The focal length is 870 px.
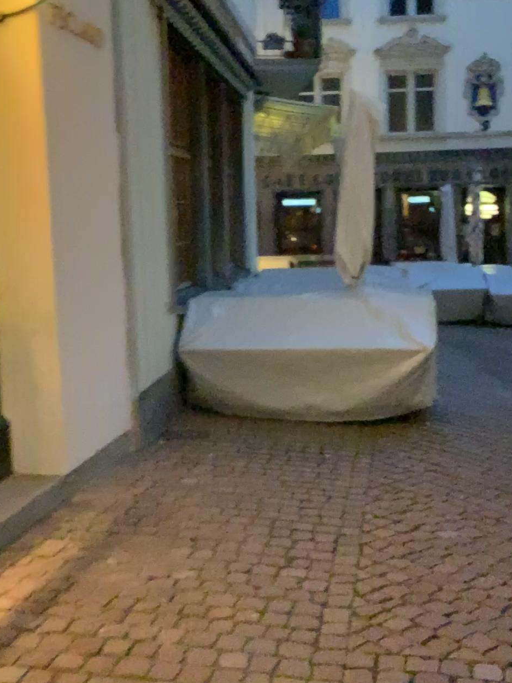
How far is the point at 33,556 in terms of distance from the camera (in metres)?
3.62

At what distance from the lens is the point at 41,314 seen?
4351mm

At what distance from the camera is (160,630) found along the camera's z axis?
9.85 feet

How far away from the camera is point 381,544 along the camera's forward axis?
3.87 meters

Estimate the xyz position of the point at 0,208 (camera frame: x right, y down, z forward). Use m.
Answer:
(-1.24, -0.65, 4.25)

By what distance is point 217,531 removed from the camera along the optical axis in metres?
3.98

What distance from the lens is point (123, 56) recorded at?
4897 mm

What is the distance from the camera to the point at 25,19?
13.6 ft

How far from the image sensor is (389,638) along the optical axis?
2973 millimetres

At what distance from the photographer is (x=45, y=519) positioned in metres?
4.04
